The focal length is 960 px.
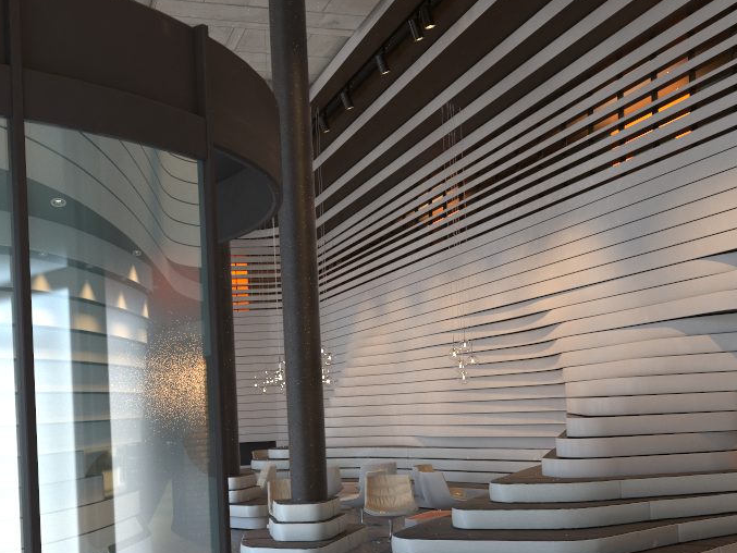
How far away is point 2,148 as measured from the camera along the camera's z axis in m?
2.32

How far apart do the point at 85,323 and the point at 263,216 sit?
5.61 feet

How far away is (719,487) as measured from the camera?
8315 millimetres

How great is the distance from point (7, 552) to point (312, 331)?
7.41 metres

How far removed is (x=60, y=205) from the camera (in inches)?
94.4

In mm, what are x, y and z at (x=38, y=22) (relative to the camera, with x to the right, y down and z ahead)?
(-815, -623, 2441)

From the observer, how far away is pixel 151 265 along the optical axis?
2.59 metres

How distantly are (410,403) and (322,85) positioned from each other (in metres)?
5.56

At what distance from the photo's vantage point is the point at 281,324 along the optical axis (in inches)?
867

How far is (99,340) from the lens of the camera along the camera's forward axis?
95.4 inches

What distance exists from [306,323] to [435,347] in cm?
581

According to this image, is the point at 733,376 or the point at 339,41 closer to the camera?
the point at 733,376

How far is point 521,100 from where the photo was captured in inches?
488

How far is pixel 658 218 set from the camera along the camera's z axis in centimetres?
975

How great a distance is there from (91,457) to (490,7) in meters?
9.00

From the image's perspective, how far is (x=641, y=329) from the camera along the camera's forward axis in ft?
32.5

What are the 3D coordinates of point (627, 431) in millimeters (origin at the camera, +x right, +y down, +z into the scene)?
(2357, 1410, 8669)

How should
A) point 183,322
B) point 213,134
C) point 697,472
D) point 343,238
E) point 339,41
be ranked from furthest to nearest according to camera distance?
point 343,238, point 339,41, point 697,472, point 213,134, point 183,322

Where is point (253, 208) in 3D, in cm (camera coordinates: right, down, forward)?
(-50, -29, 421)

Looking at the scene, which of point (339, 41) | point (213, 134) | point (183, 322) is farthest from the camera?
point (339, 41)

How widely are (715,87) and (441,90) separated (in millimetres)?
4738

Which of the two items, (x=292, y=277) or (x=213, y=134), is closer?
(x=213, y=134)

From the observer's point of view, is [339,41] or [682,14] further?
[339,41]
